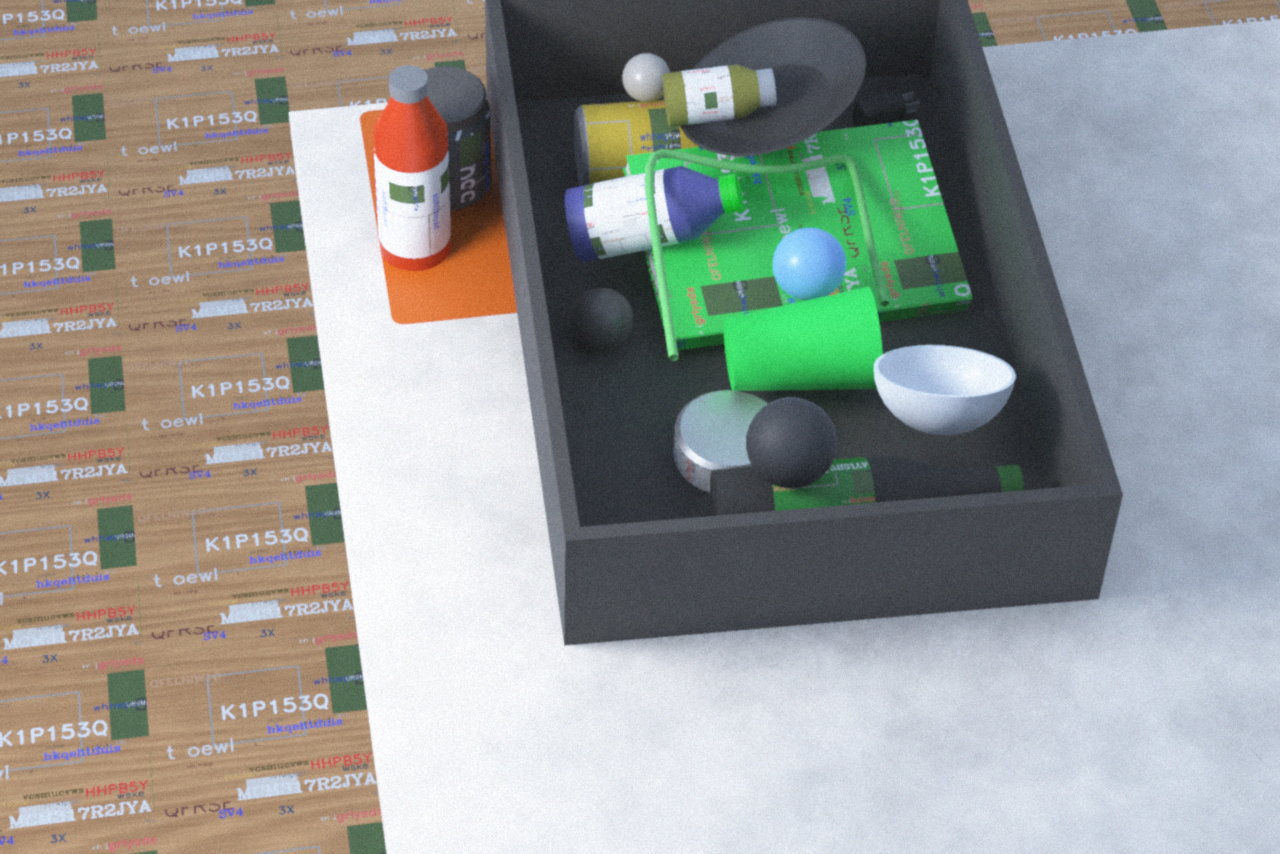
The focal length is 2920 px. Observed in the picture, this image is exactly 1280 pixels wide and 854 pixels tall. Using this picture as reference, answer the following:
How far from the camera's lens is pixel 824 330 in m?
2.220

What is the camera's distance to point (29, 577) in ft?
10.600

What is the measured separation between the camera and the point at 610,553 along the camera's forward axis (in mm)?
2055

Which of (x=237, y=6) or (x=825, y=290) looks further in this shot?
(x=237, y=6)

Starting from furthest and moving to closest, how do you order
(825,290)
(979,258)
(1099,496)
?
1. (979,258)
2. (825,290)
3. (1099,496)

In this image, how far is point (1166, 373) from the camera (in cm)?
232.6

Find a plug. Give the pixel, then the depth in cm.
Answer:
[883,109], 247.9 cm

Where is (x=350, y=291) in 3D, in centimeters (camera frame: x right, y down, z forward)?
(-23.4, -11.0, 236.2)

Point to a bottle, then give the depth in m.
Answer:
(412, 175), 2.299 m

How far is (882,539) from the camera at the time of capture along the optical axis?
82.03 inches

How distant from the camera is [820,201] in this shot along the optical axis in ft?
7.764

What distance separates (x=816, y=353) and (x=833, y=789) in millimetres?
354

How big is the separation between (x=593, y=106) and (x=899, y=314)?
31.0 centimetres

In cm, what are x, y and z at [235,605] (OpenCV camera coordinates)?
(-44.5, 19.6, 321.3)

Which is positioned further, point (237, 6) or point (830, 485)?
point (237, 6)

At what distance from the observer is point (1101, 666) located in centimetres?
212.9

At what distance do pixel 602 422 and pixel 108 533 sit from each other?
116.1cm

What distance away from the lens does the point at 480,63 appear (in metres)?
3.822

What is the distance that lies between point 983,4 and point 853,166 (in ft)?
5.315
